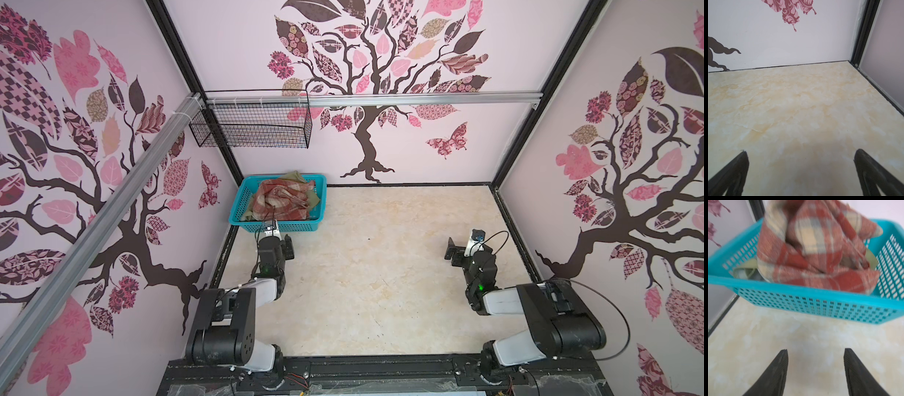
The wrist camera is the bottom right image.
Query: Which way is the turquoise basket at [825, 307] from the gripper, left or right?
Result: Right.
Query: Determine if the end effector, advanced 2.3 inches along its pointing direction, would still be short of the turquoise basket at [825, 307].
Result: Yes.
